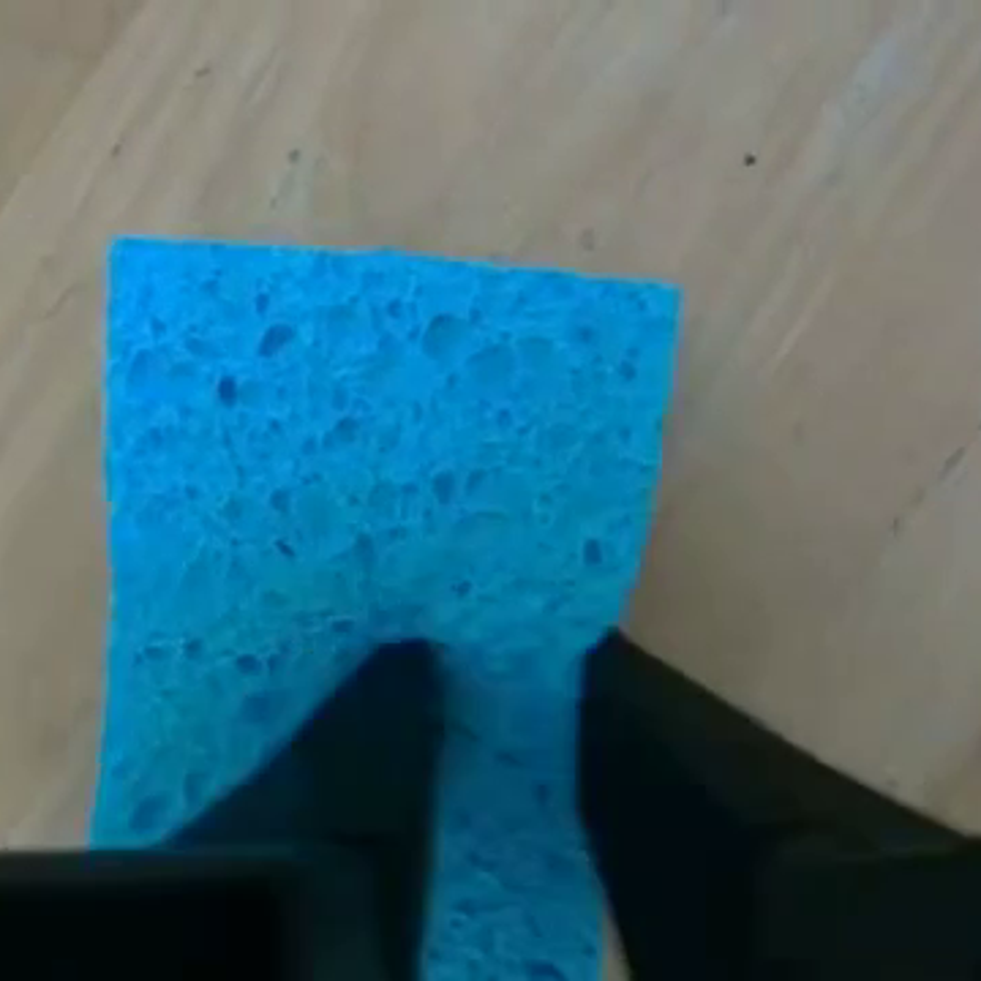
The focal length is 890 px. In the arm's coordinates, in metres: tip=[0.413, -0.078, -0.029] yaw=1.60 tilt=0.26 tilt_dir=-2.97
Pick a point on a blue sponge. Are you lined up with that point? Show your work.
Blue sponge: at (377, 519)
Going straight down, the gripper lands at: (489, 652)
Error right in the picture ≈ -0.012 m
Error up in the picture ≈ 0.018 m
Picture right, in the arm's axes = (cos(yaw), sin(yaw)) = (cos(1.60), sin(1.60)) = (-0.029, 1.000)
Picture up, in the arm's axes = (-sin(yaw), cos(yaw)) = (-1.000, -0.029)
Move = error right × picture right + error up × picture up = -0.012 × (-0.029, 1.000) + 0.018 × (-1.000, -0.029) = (-0.018, -0.013) m
New position = tip + move = (0.413, -0.078) + (-0.018, -0.013) = (0.395, -0.091) m
Length of the move = √((-0.018)² + (-0.013)²) = 0.022 m
Lined up (within 0.02 m)? 0.022 ≥ 0.02, so no
